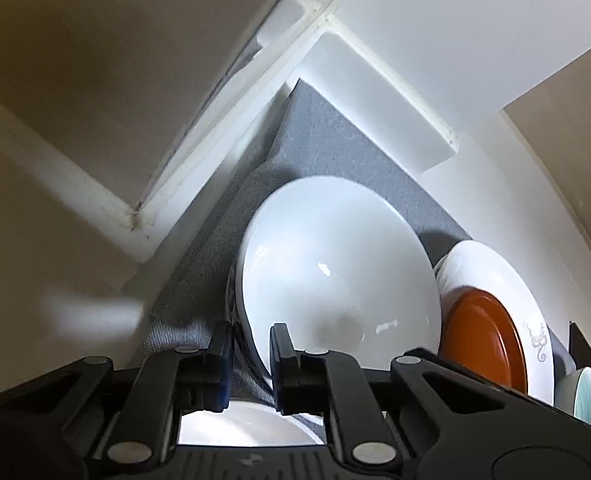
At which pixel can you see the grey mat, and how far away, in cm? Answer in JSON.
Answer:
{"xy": [346, 140], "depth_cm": 29.2}

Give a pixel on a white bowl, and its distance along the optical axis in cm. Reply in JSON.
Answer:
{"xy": [335, 274], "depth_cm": 19.4}

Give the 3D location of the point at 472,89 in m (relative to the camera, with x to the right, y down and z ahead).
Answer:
(0.137, -0.113, 0.282)

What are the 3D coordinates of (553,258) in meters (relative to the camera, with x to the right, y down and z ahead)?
(0.364, 0.026, 0.502)

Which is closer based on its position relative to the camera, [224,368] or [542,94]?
[224,368]

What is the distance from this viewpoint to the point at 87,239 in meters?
0.17

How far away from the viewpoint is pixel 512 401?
0.07 meters

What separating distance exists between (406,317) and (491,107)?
19.7cm

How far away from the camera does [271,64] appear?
0.714ft

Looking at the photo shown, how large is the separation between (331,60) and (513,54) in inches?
5.38

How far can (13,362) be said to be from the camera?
0.14 meters

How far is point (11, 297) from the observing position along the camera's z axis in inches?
5.88

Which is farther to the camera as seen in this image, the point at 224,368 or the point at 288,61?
the point at 288,61

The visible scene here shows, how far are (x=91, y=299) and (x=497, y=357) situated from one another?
30.9cm

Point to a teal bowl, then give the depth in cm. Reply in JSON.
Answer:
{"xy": [586, 390], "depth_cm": 38.0}

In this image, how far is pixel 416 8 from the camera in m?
0.25

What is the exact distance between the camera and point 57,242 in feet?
0.55

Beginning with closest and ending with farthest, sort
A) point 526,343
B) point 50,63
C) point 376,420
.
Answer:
point 376,420
point 50,63
point 526,343

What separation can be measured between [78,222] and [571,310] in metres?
0.61

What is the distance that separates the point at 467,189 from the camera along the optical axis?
0.41 metres
